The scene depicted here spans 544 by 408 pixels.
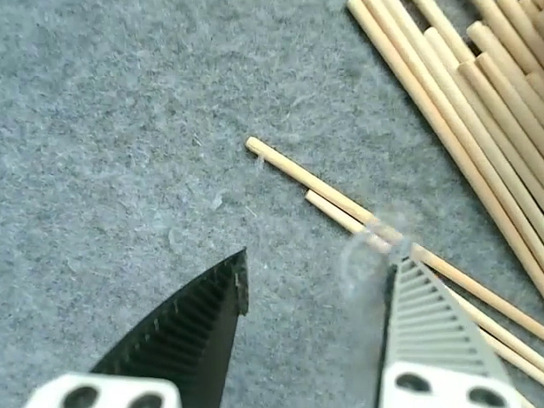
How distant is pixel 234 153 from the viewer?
0.176m

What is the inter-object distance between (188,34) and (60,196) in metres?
0.093

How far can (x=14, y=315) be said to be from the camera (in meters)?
0.199

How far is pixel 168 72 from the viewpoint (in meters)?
0.169

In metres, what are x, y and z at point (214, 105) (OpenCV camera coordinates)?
(-0.025, -0.042, 0.171)

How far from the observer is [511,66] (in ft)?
0.520

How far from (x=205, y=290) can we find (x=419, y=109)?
117 millimetres

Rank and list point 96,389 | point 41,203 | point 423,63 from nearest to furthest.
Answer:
1. point 96,389
2. point 423,63
3. point 41,203

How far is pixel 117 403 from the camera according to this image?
0.232 ft

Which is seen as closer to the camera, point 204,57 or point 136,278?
point 204,57

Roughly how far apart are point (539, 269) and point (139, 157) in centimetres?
18.6

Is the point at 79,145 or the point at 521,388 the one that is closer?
the point at 79,145

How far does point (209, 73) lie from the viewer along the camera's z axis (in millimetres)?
168

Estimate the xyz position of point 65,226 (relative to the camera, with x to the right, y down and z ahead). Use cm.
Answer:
(-9.7, 1.0, 18.6)

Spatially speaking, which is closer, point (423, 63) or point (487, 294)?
point (423, 63)

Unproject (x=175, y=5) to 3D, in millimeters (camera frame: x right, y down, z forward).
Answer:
(-39, -81, 163)

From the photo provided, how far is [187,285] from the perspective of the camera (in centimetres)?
11.4

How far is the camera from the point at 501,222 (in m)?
0.177

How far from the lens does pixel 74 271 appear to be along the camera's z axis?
0.192m

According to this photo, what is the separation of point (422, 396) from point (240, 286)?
6.6cm

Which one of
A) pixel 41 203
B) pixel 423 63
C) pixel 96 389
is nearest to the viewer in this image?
pixel 96 389

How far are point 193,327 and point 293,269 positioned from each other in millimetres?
95

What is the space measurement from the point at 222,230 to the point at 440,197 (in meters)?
0.099
